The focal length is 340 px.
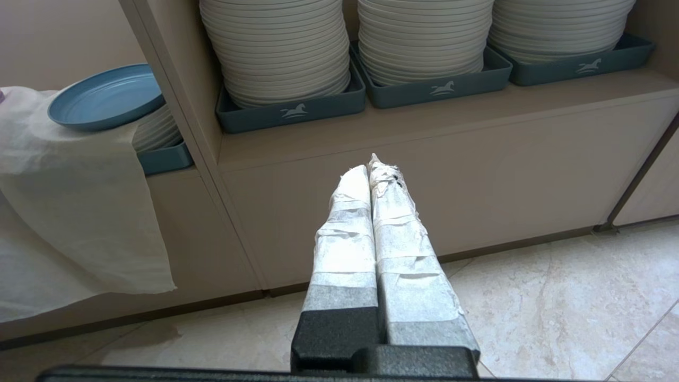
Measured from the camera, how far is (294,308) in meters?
0.792

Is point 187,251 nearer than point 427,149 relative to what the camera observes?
No

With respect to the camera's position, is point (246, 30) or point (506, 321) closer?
point (246, 30)

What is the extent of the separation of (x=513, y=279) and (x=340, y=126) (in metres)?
0.538

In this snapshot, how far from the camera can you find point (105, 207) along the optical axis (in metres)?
0.537

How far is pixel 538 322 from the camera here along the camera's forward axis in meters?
0.708

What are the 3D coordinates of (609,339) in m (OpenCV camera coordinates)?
(0.536, 0.295, 0.676)

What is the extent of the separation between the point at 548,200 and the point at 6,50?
1168 mm

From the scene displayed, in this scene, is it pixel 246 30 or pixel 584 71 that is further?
pixel 584 71

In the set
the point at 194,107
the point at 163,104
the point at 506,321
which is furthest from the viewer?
the point at 506,321

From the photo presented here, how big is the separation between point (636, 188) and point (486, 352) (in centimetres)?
47.1

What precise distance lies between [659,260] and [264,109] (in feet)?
3.109

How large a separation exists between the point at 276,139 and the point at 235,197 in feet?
0.392

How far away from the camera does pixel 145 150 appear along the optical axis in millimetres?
513

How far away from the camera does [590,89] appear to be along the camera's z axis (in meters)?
0.584

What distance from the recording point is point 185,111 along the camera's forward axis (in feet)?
1.535

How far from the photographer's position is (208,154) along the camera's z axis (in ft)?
1.695

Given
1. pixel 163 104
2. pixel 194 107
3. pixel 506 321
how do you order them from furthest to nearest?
pixel 506 321 > pixel 163 104 > pixel 194 107

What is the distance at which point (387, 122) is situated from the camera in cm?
57.2

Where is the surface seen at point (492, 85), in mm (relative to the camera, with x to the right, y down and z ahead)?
(264, -188, 596)

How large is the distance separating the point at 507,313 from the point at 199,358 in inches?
26.27

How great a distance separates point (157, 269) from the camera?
62.4cm

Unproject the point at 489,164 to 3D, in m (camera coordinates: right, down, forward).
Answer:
(0.265, -0.050, 0.613)
